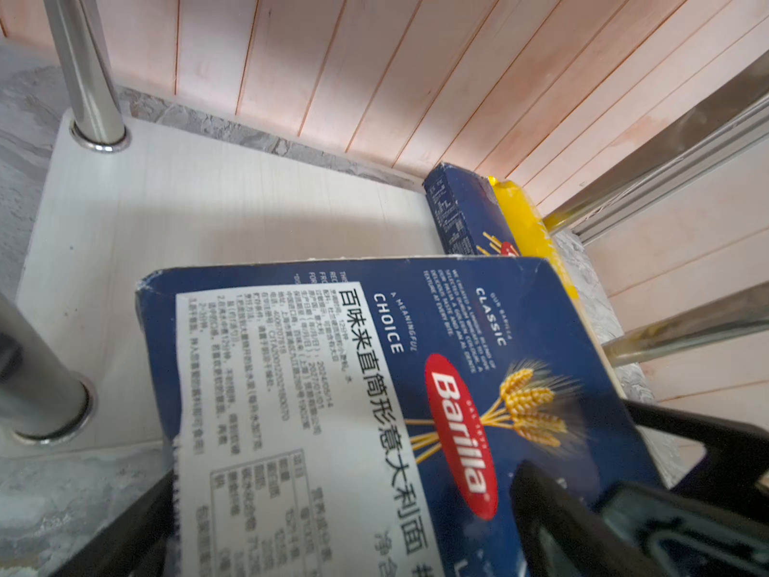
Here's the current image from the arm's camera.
the blue Barilla pack at (360, 389) forward separation from fingertips along the gripper's axis (inches) ... 0.5
shift to point the fingers at the blue Barilla pack at (360, 389) (inches) ... right: 0.1 and up: 0.8
